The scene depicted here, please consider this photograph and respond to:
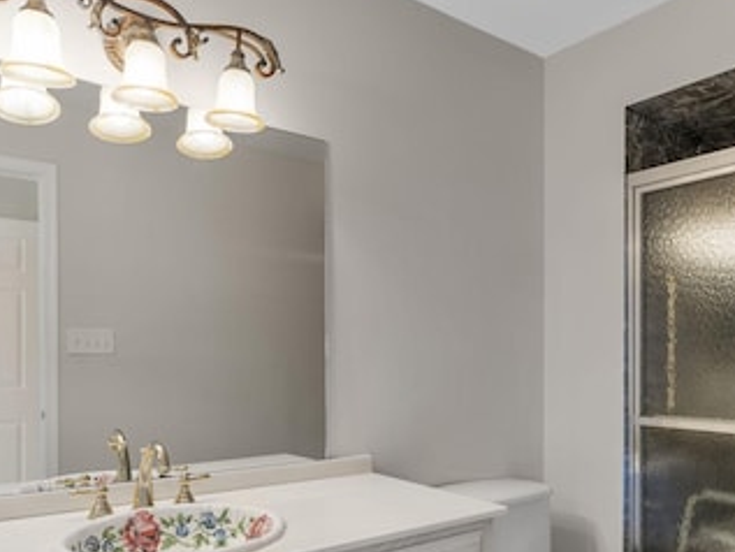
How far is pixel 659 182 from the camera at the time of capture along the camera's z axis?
232 centimetres

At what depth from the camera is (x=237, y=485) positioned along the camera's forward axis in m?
1.63

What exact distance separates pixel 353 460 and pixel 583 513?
1047 millimetres

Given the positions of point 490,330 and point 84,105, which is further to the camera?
point 490,330

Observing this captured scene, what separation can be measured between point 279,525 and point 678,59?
2.05 m

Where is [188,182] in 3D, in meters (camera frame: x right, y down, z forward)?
(-0.50, -0.25, 1.73)

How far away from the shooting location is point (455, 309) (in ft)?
7.36

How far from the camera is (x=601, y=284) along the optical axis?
2.40 m

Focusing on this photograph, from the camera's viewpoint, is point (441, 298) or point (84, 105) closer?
point (84, 105)

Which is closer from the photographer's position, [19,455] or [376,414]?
[19,455]

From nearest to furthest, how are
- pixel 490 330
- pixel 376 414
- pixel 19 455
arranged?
1. pixel 19 455
2. pixel 376 414
3. pixel 490 330

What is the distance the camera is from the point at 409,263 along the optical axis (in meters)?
2.13

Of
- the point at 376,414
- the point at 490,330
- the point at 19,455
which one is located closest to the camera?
the point at 19,455

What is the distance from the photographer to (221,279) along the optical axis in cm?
176

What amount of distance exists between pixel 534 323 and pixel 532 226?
387 mm

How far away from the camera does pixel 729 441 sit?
2.05m

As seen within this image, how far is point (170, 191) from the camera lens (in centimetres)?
170

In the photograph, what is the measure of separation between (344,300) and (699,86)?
1417 millimetres

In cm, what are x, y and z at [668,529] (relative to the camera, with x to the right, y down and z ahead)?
(106, 91, 216)

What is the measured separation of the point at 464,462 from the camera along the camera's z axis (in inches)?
86.0

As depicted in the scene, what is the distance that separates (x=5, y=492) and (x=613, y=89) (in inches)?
93.9

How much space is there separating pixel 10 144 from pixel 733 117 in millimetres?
2466

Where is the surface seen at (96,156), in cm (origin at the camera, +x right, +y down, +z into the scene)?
(-69, -29, 158)
